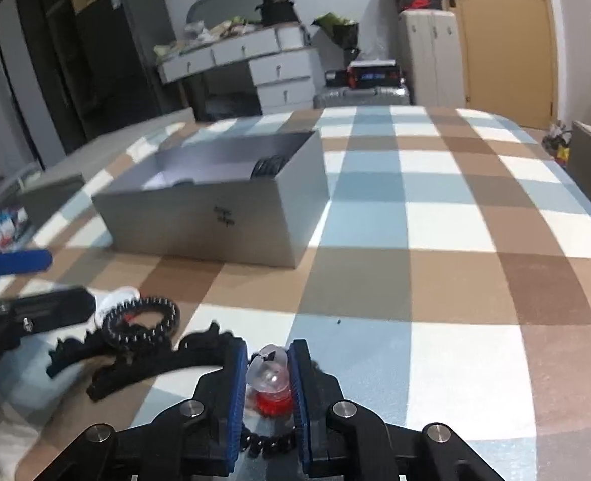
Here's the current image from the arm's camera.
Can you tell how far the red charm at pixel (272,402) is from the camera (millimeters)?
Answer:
112 millimeters from the camera.
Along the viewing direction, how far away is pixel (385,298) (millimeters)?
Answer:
The depth is 167 millimeters.
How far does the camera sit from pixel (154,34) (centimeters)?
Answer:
Around 165.2 centimeters.
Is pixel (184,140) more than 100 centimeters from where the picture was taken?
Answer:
No.
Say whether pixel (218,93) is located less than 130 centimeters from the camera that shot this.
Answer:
No.
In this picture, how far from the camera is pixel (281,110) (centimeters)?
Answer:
Depth: 170.9 centimeters.
